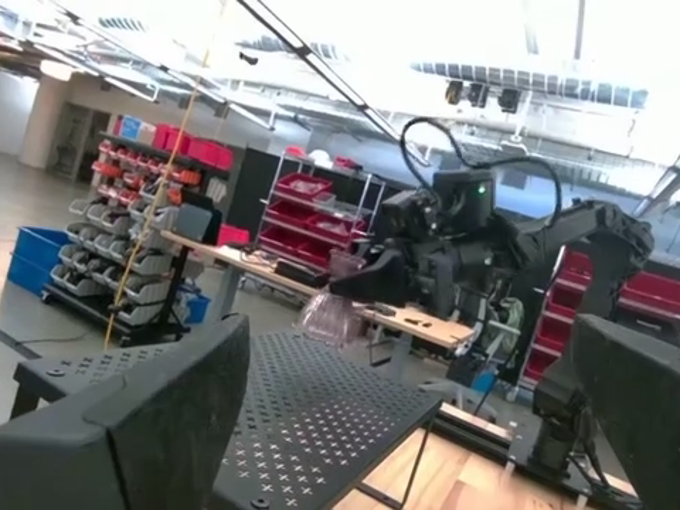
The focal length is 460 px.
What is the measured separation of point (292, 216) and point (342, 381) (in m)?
4.237

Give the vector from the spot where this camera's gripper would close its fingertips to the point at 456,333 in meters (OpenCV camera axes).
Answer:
(0.582, 0.382, 2.199)

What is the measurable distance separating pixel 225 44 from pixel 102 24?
1208 mm

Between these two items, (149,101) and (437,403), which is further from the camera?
(149,101)

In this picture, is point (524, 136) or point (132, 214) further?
point (524, 136)

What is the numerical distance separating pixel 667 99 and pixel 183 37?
170.61 inches

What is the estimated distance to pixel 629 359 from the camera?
3.22 inches

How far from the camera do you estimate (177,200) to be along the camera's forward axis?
9.056ft

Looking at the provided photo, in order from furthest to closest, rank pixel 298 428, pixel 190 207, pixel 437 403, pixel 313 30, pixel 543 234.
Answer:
pixel 313 30, pixel 190 207, pixel 543 234, pixel 437 403, pixel 298 428

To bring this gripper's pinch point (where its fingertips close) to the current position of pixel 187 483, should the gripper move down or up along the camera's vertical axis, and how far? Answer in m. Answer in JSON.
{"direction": "down", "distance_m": 0.019}

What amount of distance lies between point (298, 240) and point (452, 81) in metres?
2.097

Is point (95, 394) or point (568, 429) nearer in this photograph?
point (95, 394)

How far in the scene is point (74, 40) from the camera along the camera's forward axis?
4892mm

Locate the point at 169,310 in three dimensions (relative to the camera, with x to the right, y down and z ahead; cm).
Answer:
(-110.7, 36.7, 308.2)

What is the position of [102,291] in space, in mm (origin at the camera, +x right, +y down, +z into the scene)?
(-1534, 236, 3091)

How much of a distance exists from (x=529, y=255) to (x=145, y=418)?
1.735 ft

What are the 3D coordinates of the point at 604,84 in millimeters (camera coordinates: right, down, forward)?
(1937, -1252, 3212)

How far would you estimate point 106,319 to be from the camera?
2.941 metres

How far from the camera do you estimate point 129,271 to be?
2.810 metres

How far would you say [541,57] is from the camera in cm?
326.9

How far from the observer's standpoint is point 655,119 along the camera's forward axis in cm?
341.6

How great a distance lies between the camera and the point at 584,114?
3.819 metres

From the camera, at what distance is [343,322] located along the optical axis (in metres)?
0.487

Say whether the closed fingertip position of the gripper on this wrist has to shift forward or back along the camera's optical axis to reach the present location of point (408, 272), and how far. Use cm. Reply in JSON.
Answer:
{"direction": "forward", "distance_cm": 34.9}

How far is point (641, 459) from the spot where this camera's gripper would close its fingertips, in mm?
50

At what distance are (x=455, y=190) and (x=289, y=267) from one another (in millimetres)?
2058

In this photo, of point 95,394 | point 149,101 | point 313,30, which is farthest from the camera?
point 149,101
